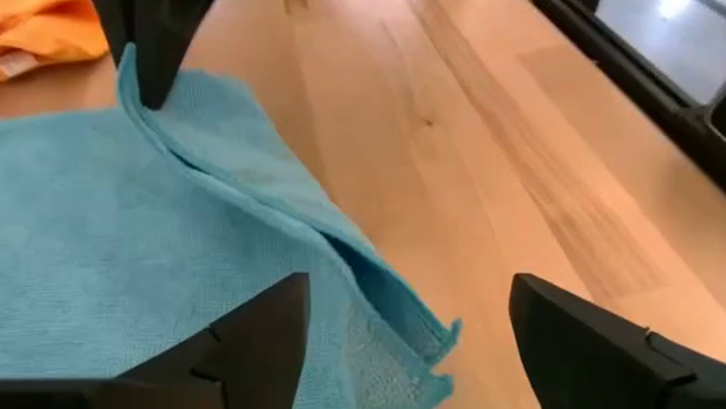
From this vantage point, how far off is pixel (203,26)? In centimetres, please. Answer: 34.9 cm
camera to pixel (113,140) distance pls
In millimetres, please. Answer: 258 mm
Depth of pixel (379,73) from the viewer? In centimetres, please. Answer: 29.6 cm
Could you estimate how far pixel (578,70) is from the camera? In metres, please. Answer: 0.289 m
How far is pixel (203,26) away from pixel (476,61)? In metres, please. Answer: 0.210 m
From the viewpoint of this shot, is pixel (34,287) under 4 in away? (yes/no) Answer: no
